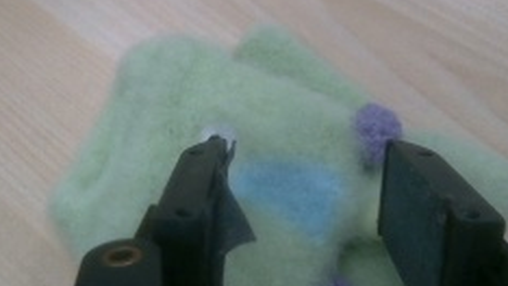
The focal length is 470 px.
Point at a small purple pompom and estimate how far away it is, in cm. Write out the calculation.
Location: (378, 128)
Edge pixels: (377, 105), (377, 165)
Span in the image = 165 - 105 = 60 px
Physical span ~ 1.6 cm
Depth = focal length * physical span / span in the image = 470 * 1.6 / 60 = 12.5 cm
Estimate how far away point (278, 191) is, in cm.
11.5
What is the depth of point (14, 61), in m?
0.159
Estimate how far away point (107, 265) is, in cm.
6.5
